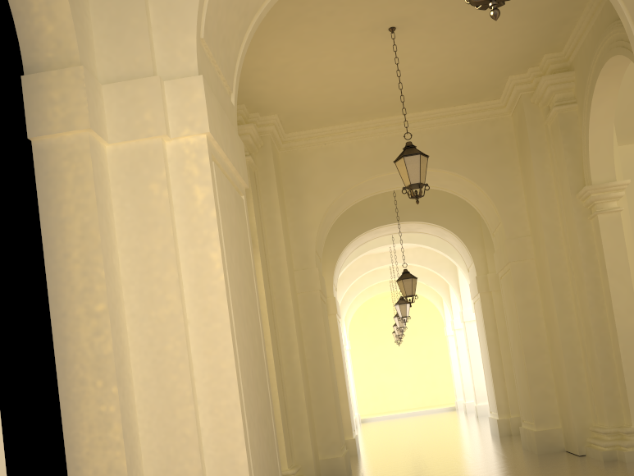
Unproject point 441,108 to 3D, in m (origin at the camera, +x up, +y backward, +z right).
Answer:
(2.38, -13.86, 2.34)

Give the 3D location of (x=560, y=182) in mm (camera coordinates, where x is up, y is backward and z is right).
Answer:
(920, -12266, 4109)

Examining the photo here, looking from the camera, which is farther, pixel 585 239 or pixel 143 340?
pixel 585 239

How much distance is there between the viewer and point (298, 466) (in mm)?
11714

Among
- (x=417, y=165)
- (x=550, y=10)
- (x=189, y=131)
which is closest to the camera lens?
(x=189, y=131)

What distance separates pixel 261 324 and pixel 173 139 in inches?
73.0

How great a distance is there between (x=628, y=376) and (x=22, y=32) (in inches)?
371

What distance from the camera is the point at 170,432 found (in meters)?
4.81

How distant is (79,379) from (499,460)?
968 cm

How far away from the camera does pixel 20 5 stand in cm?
510

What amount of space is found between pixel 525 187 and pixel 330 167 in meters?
3.67

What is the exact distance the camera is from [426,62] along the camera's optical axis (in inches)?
468

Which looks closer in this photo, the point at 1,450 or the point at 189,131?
the point at 1,450

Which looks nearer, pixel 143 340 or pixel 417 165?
pixel 143 340

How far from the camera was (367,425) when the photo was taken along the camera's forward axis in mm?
30394

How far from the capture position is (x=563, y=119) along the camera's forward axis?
39.3 ft

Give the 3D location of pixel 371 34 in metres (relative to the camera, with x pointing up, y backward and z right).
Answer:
(2.86, -10.76, 0.79)

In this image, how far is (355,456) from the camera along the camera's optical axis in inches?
667

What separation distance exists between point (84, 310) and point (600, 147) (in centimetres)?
900

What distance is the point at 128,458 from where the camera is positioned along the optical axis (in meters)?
4.55

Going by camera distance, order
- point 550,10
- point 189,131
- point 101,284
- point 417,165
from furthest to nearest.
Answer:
point 550,10 > point 417,165 > point 189,131 > point 101,284

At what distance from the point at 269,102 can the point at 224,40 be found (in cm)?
635

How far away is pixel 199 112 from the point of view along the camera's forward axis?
5.32 m
